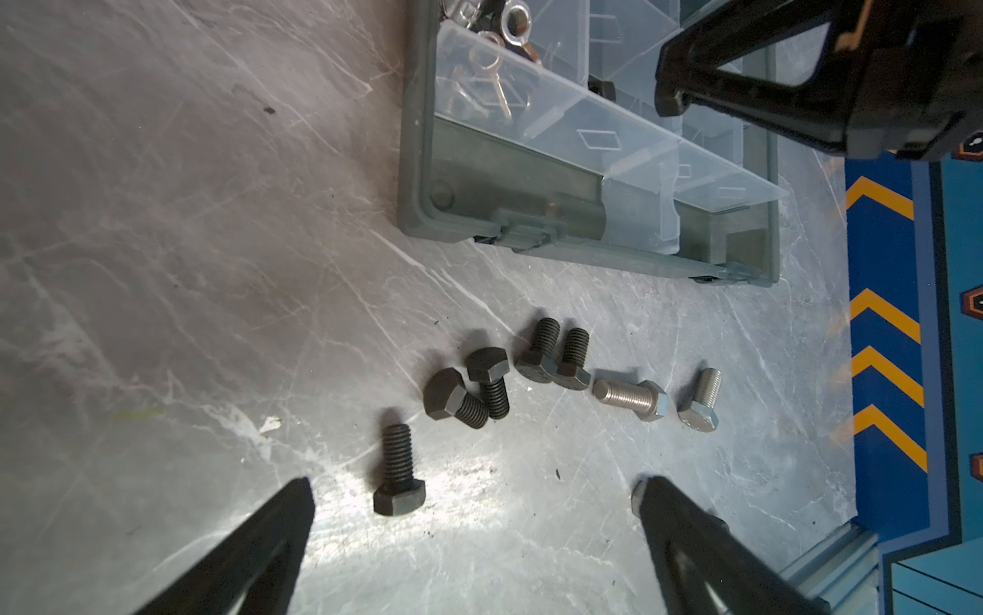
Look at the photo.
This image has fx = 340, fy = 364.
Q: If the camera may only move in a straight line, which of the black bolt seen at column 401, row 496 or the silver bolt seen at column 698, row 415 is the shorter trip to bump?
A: the black bolt
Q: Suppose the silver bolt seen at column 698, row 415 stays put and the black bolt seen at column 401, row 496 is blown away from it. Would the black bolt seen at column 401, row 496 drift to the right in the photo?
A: no
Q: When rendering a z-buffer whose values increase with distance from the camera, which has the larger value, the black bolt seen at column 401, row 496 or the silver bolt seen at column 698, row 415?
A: the silver bolt
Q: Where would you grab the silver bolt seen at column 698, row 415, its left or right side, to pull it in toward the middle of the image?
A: left
